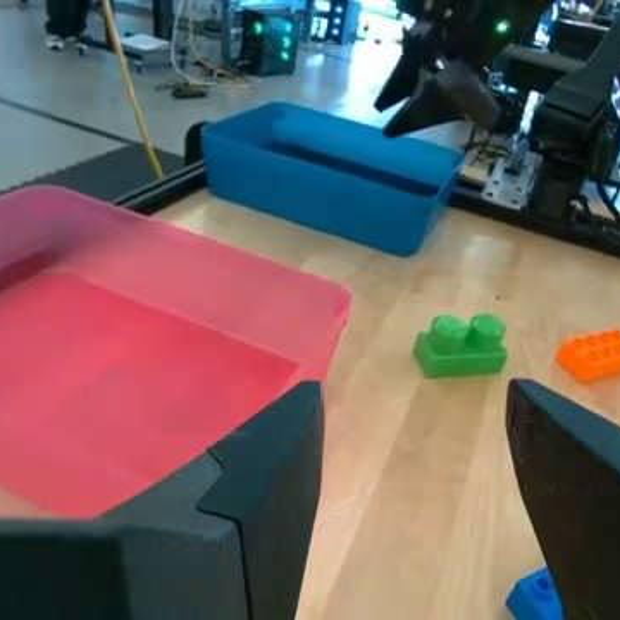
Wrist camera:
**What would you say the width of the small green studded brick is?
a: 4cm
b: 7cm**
a

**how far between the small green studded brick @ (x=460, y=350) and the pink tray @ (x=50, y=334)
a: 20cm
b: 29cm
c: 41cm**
b

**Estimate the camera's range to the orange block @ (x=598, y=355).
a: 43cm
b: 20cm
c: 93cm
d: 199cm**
a

